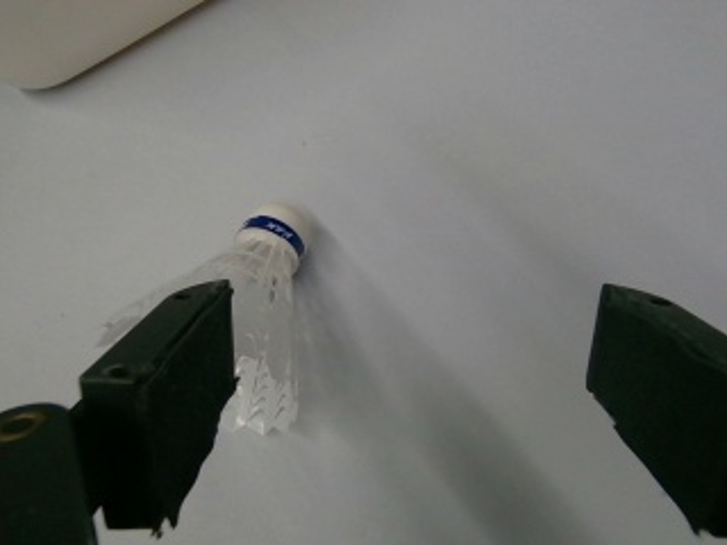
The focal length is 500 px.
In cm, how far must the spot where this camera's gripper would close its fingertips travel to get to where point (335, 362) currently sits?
7.1

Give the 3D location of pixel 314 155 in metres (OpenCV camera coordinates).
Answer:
(-0.022, -0.053, 0.223)

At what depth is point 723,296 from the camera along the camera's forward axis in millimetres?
168

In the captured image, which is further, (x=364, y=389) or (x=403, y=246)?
(x=403, y=246)

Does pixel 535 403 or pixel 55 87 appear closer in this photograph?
pixel 535 403

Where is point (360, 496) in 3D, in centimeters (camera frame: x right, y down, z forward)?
(-0.1, 7.0, 15.4)

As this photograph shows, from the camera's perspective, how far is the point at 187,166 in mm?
231

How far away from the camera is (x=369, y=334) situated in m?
0.179

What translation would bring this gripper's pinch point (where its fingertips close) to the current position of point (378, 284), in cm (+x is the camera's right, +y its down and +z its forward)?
(-0.3, -0.2, 7.6)

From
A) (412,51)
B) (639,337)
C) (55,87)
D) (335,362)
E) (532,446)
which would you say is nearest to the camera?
(639,337)

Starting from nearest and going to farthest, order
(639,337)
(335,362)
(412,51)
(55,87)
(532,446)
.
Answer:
(639,337), (532,446), (335,362), (412,51), (55,87)

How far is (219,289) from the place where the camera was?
95 mm

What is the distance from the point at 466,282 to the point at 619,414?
97mm

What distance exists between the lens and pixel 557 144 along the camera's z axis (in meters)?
0.207

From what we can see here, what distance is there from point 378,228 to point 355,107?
6.9 centimetres

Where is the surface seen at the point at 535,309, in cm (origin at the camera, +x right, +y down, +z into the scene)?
(6.1, 1.3, 17.5)

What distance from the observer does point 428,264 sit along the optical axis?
0.190 m

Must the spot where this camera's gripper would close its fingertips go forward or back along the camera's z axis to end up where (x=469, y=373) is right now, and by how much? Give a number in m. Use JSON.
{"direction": "forward", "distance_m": 0.055}

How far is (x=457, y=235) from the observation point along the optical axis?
194mm

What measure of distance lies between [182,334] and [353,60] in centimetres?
20.8

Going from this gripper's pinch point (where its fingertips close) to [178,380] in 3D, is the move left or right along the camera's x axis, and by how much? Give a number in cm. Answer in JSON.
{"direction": "left", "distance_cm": 3.7}

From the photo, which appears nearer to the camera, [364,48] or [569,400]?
[569,400]

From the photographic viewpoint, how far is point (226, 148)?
23.3 centimetres

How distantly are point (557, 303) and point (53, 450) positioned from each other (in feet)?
0.520

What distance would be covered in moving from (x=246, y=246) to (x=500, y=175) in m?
0.107

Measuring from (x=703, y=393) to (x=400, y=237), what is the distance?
0.135 m

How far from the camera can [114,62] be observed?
27.4 cm
